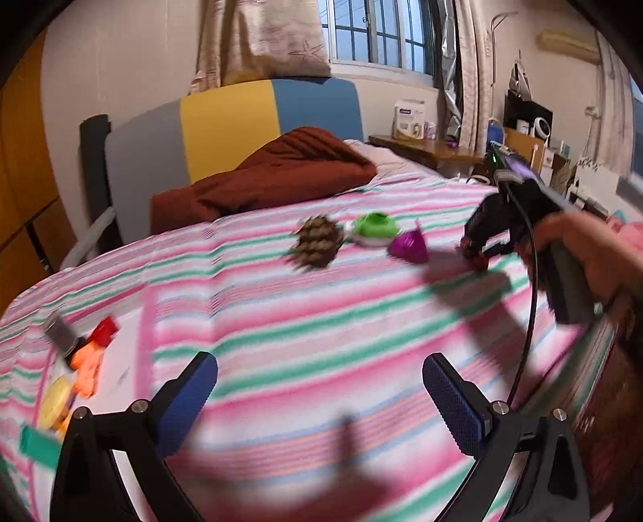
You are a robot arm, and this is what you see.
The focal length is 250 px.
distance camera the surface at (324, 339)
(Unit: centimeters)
Its depth is about 21.9 centimeters.
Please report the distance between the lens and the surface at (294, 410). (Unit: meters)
About 0.167 meters from the camera.
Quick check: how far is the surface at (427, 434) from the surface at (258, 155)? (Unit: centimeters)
roughly 72.1 centimeters
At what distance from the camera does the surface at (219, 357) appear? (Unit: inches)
It's roughly 8.3 inches from the lens.
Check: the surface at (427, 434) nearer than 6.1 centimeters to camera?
No
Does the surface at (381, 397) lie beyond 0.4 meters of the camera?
No
